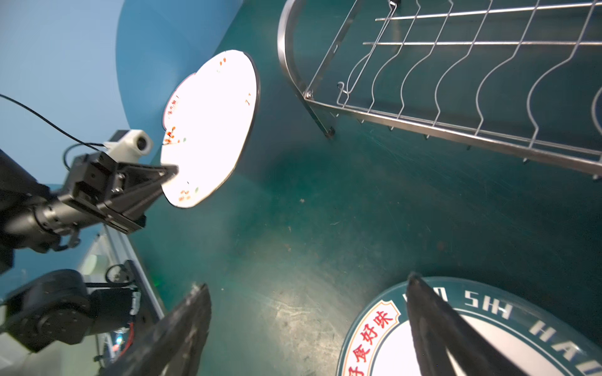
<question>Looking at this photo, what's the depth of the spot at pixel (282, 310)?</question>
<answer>263mm</answer>
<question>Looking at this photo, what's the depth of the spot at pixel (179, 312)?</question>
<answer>76mm</answer>
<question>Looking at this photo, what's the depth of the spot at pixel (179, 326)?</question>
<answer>71mm</answer>
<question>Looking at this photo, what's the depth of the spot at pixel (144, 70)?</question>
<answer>545mm</answer>
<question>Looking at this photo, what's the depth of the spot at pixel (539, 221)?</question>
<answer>179mm</answer>
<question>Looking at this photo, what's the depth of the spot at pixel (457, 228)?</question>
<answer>205mm</answer>
